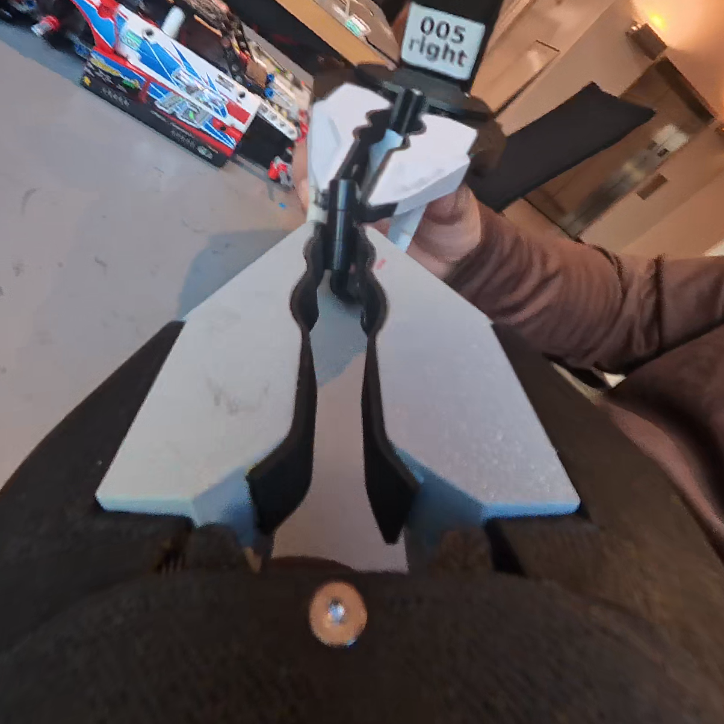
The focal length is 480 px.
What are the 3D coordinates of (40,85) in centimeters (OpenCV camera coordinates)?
(-17.8, -15.3, 23.6)

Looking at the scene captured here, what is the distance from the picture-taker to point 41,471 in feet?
0.229

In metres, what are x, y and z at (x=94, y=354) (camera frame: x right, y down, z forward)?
(-0.097, -0.004, 0.172)

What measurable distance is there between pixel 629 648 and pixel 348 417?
0.194 metres

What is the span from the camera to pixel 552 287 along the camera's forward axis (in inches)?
15.39

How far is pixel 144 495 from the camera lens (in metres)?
0.068

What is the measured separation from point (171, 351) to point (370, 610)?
5.5 centimetres

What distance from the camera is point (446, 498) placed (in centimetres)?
7.0

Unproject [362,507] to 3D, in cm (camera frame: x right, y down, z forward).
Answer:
(-0.1, 5.7, 21.8)

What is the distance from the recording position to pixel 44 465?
0.070 metres

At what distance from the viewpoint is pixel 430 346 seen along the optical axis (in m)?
0.091

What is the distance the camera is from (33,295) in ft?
0.550

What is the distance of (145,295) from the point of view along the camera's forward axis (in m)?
0.202

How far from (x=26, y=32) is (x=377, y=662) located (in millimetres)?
370

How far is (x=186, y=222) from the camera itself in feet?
0.823
